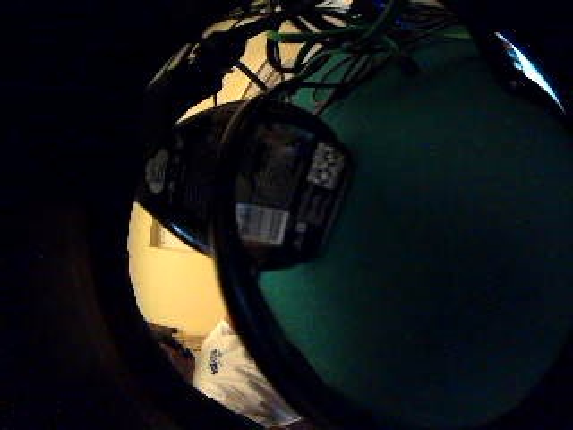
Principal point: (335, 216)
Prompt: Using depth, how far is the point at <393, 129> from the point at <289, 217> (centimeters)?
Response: approximately 9.0 cm

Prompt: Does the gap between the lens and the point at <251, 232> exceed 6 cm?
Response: yep

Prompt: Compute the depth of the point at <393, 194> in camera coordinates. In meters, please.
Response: approximately 0.080 m

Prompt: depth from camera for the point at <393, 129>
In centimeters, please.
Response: approximately 8.2 cm

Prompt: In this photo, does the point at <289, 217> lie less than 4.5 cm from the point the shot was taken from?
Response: nope

